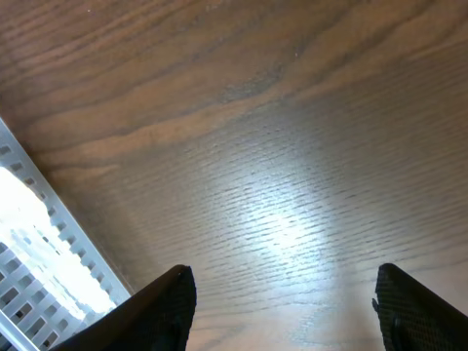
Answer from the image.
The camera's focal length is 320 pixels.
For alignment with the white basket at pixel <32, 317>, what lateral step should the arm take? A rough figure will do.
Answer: left: 162 millimeters
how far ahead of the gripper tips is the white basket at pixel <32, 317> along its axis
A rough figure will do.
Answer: 74 millimeters
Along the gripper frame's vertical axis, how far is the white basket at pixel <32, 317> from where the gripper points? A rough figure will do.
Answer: down: 99 millimeters
